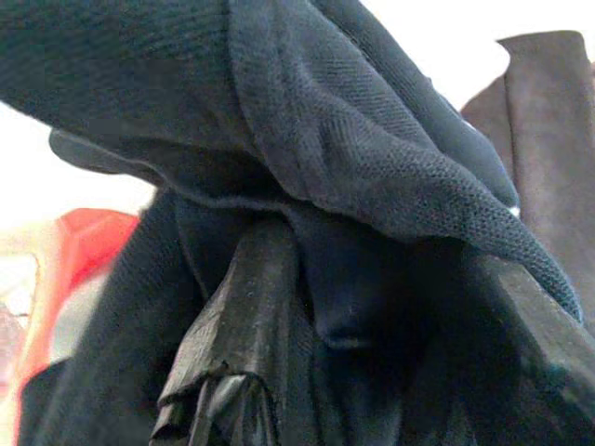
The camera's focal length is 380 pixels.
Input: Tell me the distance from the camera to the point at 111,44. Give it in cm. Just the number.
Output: 5.6
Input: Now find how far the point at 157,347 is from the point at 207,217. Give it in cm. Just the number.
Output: 3.2
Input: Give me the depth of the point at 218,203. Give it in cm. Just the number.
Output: 8.6
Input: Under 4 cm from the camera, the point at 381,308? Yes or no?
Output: No
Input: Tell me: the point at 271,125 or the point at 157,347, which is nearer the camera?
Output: point at 271,125
